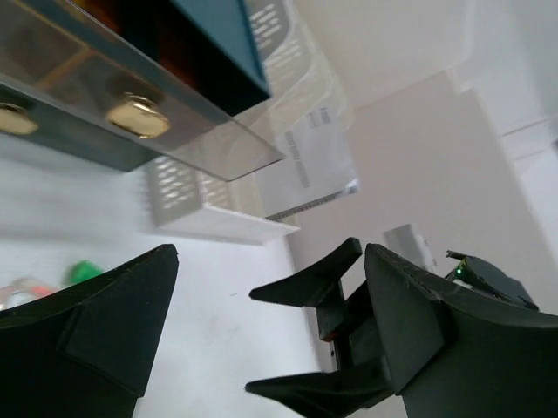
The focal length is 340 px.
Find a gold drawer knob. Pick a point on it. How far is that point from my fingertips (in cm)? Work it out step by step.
Where the fingertips would meet: pixel (268, 251), depth ≈ 14.9 cm
Gold drawer knob: pixel (136, 115), depth ≈ 22.1 cm
Forward = object depth − fingertip depth = 22.1 − 14.9 = 7.2 cm
Right of the fingertips ≈ -8.9 cm
Down from the fingertips ≈ -8.1 cm
Straight-line distance = √(forward² + right² + down²) = √(7.2² + (-8.9)² + (-8.1)²) = 14.0 cm
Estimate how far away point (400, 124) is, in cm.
85.7
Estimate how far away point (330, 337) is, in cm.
31.9
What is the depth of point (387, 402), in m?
0.770
